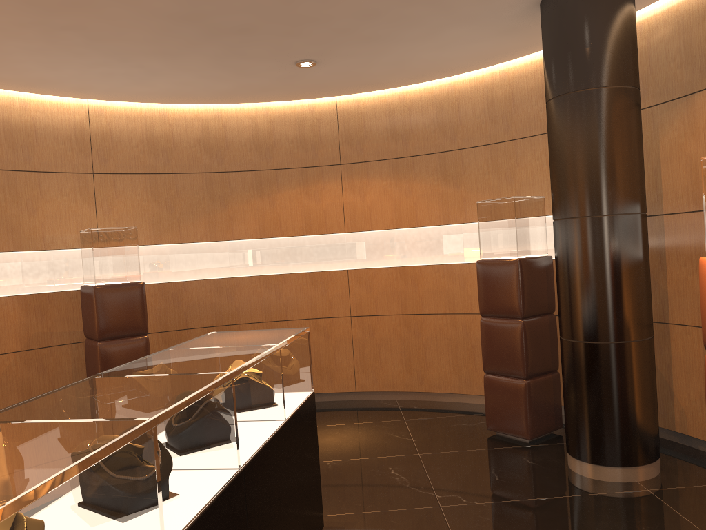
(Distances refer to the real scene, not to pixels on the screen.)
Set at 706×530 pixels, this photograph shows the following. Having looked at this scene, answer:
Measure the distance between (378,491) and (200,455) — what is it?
8.14 feet

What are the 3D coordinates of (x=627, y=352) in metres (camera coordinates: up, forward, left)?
(-0.58, 4.02, -1.80)

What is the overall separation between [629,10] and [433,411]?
153 inches

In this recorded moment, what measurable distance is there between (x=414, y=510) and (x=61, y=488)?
2944 millimetres

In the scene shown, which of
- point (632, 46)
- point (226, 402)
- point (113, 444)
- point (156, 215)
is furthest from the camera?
point (156, 215)

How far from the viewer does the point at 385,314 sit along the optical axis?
6602 mm

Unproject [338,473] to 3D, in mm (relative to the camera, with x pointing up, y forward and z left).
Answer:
(-1556, 4561, 111)

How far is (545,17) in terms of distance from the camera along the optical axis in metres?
4.23

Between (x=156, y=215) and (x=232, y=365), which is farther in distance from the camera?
(x=156, y=215)

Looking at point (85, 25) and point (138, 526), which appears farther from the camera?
point (85, 25)

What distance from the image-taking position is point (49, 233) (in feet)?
19.2

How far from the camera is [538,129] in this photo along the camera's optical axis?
562 centimetres

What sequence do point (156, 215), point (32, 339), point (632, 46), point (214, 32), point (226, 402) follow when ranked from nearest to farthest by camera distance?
point (226, 402) < point (632, 46) < point (214, 32) < point (32, 339) < point (156, 215)

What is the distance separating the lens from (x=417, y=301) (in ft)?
21.2

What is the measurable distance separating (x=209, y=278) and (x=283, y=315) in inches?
35.1

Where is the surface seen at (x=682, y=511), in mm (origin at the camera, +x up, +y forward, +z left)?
(-1441, 3584, -1934)

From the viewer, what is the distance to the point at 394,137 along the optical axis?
6.49 metres

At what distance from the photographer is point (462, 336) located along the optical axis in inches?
247

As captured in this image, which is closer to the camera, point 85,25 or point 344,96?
point 85,25

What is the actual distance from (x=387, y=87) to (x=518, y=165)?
160 centimetres

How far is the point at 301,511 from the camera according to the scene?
3113 millimetres

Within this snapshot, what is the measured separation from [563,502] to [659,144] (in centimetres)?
272

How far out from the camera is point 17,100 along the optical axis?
5.69 meters
